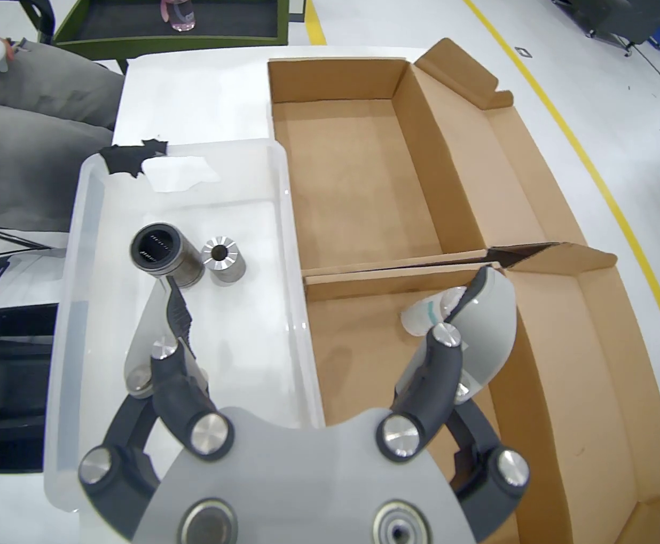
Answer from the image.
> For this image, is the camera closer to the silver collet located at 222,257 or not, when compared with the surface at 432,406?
no
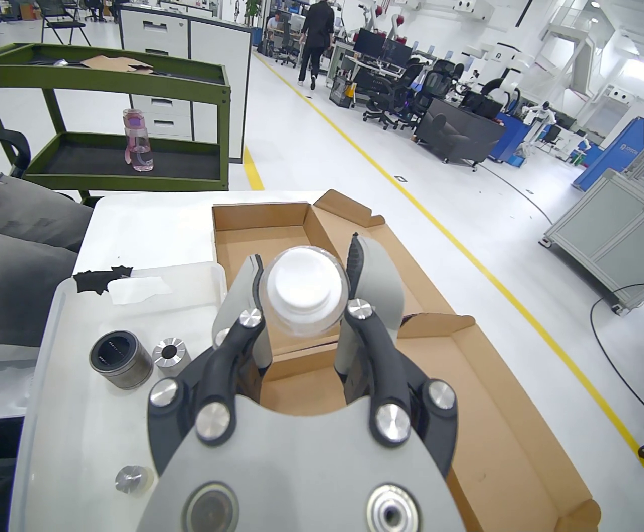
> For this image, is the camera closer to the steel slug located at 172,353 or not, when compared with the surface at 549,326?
yes
